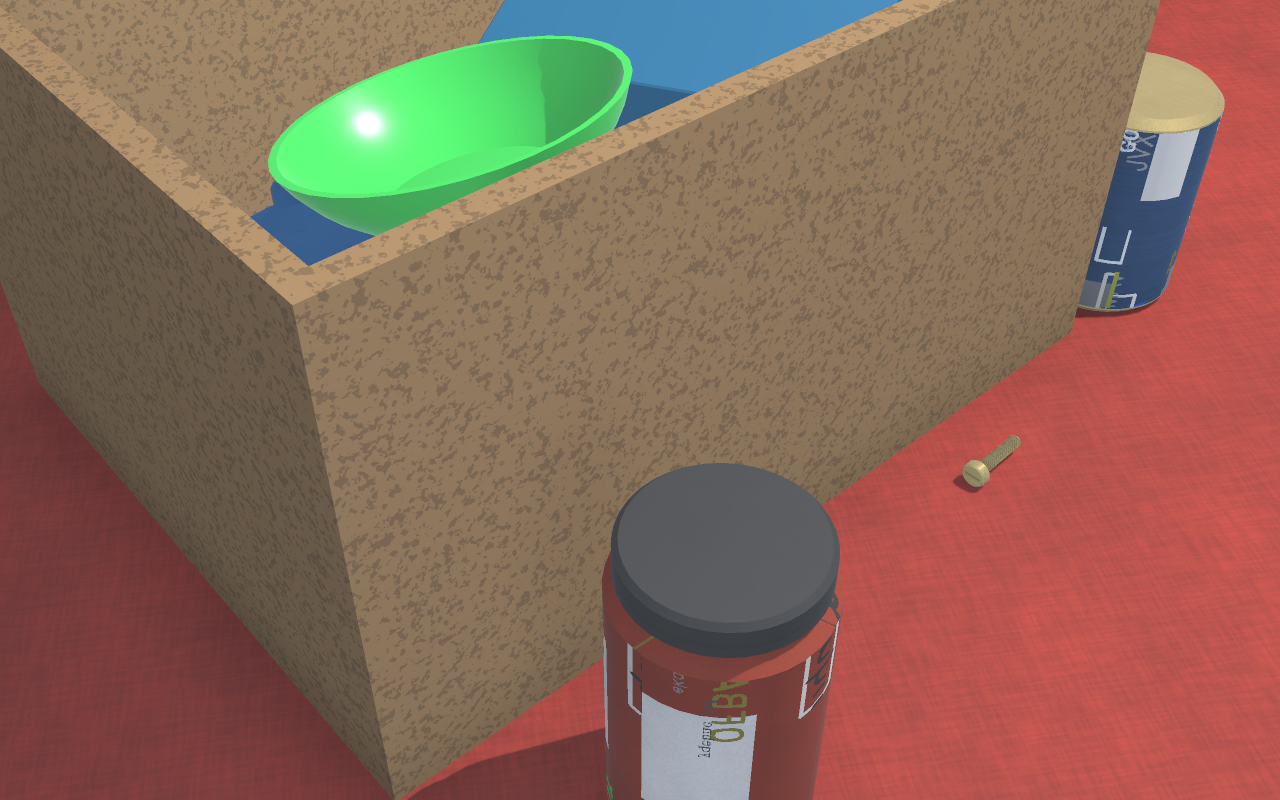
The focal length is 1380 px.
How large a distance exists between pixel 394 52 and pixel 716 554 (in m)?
0.384

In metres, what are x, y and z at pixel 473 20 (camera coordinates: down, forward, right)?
(-0.194, 0.702, -0.085)

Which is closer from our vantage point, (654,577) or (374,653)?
(654,577)

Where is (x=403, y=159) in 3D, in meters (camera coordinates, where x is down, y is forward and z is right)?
(-0.092, 0.525, -0.090)

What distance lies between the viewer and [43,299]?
55.9cm

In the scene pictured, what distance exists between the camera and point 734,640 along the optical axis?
38.0 cm

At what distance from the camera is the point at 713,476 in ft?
1.379

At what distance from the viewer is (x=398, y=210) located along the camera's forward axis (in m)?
0.437

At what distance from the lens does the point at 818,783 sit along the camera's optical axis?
0.490m

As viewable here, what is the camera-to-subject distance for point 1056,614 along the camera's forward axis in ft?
1.799

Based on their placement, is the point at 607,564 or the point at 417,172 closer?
the point at 607,564

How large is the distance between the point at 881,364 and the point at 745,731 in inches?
8.14

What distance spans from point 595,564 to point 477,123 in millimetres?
177

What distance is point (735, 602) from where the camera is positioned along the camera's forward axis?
0.383 metres

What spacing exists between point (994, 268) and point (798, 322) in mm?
130

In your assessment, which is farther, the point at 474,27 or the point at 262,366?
the point at 474,27

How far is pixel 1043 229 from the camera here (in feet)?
1.975

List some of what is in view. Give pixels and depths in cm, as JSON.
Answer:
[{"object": "bowl", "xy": [448, 127], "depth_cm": 53.3}, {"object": "jar", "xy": [719, 637], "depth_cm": 37.9}]
